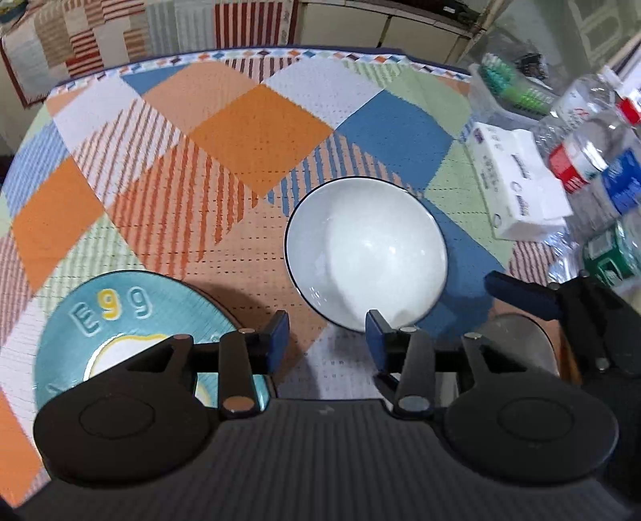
Question: Along the optical axis, what's the offset from the spot at pixel [290, 312] to the spot at pixel [194, 79]?
a. 0.06 metres b. 0.09 metres
Answer: b

Question: How far into the scene is the spot at pixel [112, 230], counting from the camera?
a. 0.24 metres b. 0.03 metres c. 0.11 metres d. 0.06 metres
Answer: a

Question: Measured from the camera, is the spot at pixel [132, 282] farther than the spot at pixel [283, 269]?
a. Yes b. No
Answer: b

Question: Tell me the distance between the spot at pixel [283, 269] and the spot at pixel [194, 79].
a. 0.45 metres b. 0.69 metres c. 0.29 metres d. 1.06 metres
Answer: c

Question: Need depth of the spot at pixel [503, 239] from the camera.
a. 0.17 metres b. 0.30 metres
Answer: b

Question: Find the distance between the spot at pixel [477, 277] and the camera.
a. 0.28 metres b. 0.49 metres c. 0.09 metres d. 0.15 metres
Answer: a

Question: If you measured straight from the spot at pixel [132, 282] to the spot at pixel [290, 312] with a ruler, what would you get?
a. 0.03 metres b. 0.13 metres c. 0.06 metres
Answer: b

